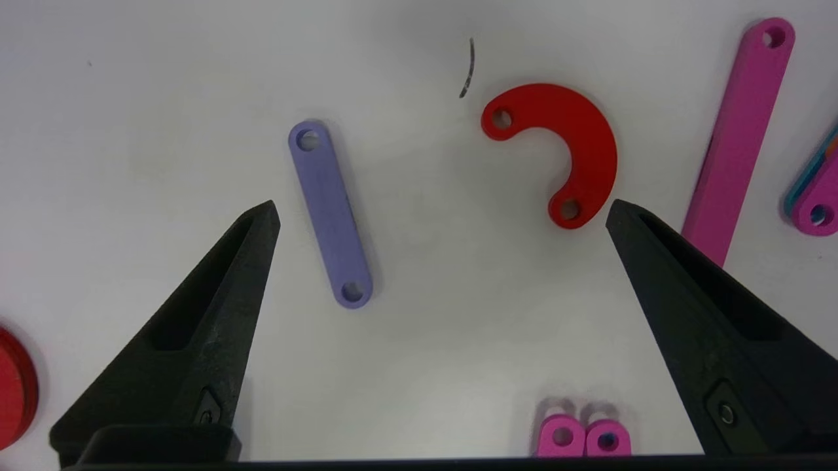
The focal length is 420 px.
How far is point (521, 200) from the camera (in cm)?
19.4
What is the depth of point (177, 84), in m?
0.199
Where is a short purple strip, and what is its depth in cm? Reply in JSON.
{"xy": [331, 213], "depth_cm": 19.2}
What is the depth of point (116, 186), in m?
0.204
